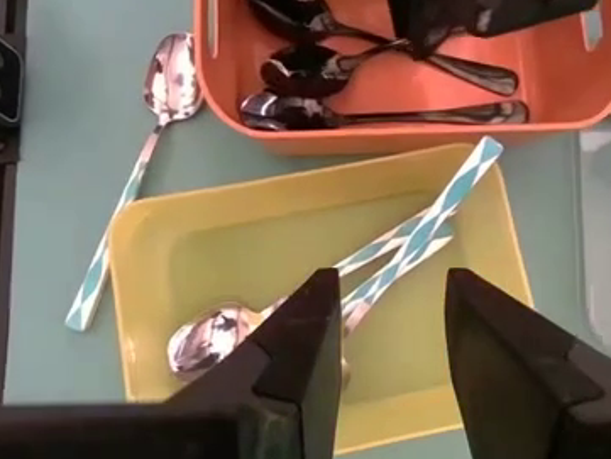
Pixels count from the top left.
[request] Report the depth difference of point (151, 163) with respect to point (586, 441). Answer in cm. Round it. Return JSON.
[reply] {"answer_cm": 27}
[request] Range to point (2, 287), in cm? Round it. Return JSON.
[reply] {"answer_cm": 31}
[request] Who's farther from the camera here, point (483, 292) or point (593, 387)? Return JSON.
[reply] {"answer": "point (483, 292)"}
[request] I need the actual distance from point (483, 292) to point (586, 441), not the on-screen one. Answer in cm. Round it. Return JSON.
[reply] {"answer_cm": 4}
